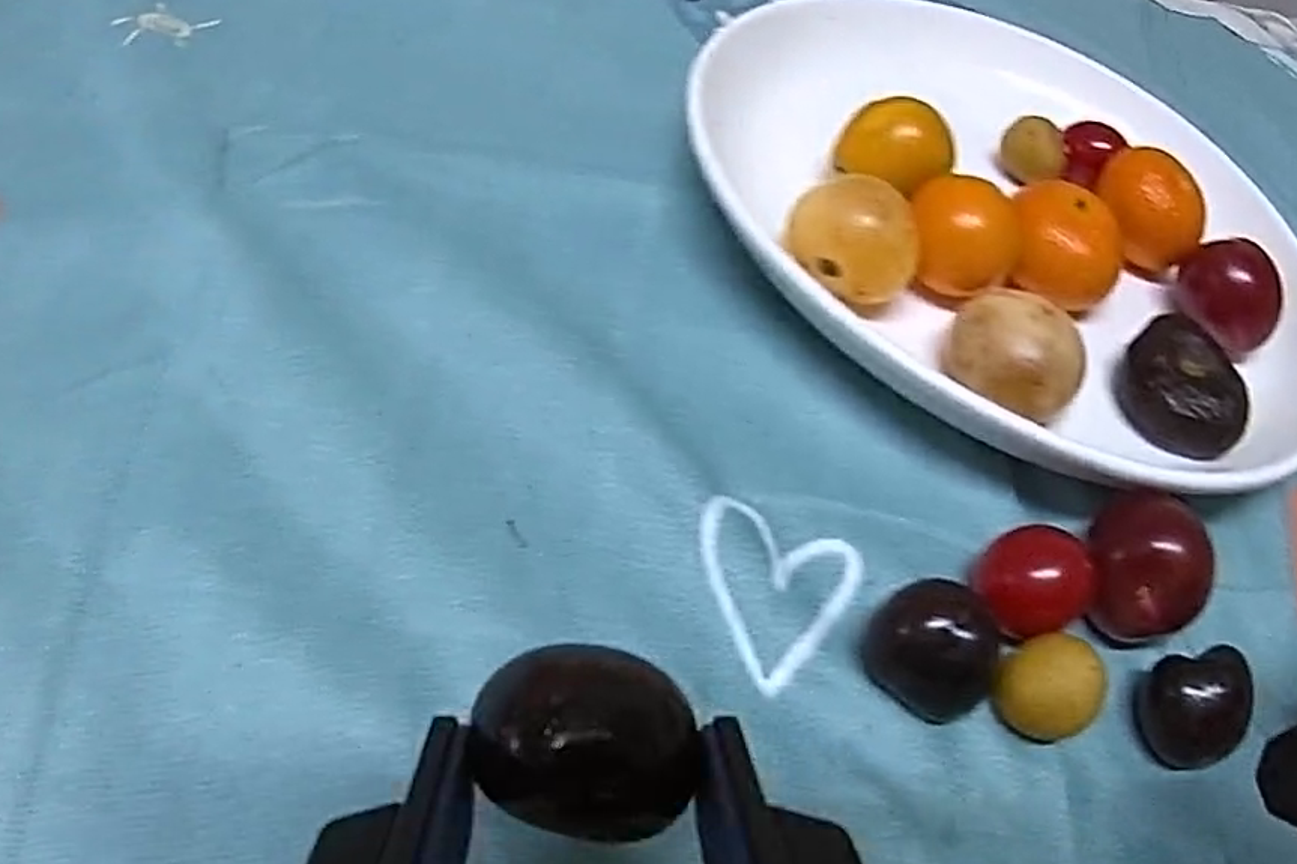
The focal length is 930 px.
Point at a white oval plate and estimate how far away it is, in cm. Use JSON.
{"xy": [776, 84], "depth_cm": 30.8}
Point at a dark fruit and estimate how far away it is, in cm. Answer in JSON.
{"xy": [583, 743], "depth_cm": 11.0}
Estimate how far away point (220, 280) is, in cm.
24.8
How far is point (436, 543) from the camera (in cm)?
21.3
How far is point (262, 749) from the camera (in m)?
0.182
